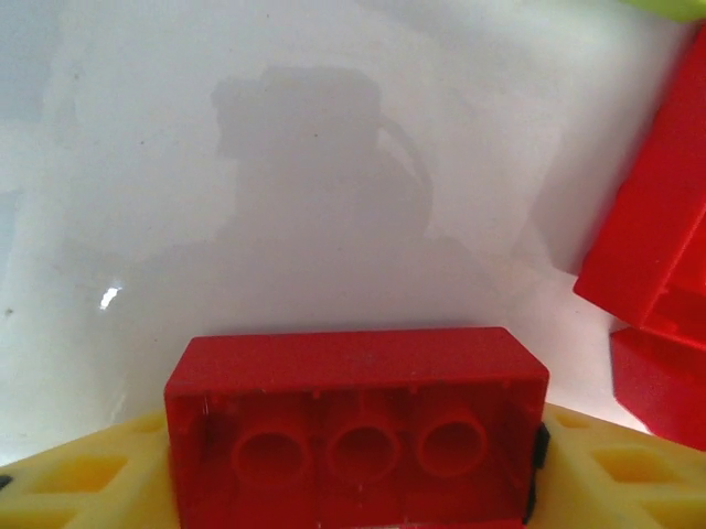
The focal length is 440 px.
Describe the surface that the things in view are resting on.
A shiny white surface
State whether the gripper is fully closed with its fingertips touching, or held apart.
Held apart, around a block
camera to the point at (502, 196) distance pls
0.087 metres
Tell me the distance from the viewpoint to the red lego @ (359, 386).
0.069 metres
distance from camera to the point at (421, 150)?
0.083 metres
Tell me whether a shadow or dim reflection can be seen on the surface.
Yes, a grey shadow-like shape can be seen on it.
